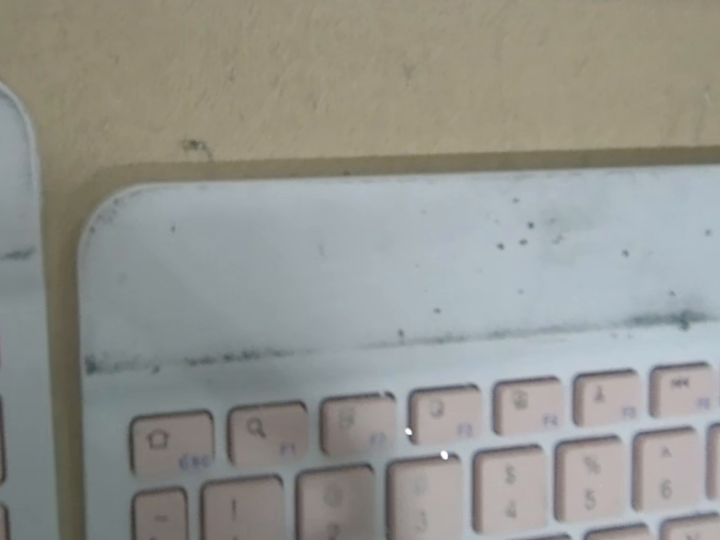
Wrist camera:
Q: Depth check: which is nearer the camera, the spot at column 384, row 244 or the spot at column 567, row 458?
A: the spot at column 384, row 244
Q: How far does the camera sit from the spot at column 173, row 121?
A: About 0.089 m.
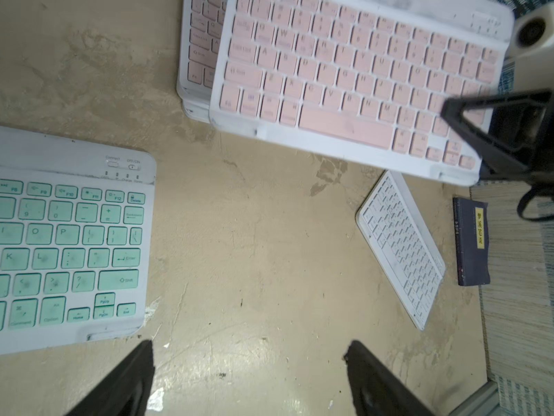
Q: Depth check: which is nearer the camera, the spot at column 167, row 285 or the spot at column 230, row 300?
A: the spot at column 167, row 285
Q: How far does the camera sit from the spot at column 122, row 282?
A: About 0.185 m.
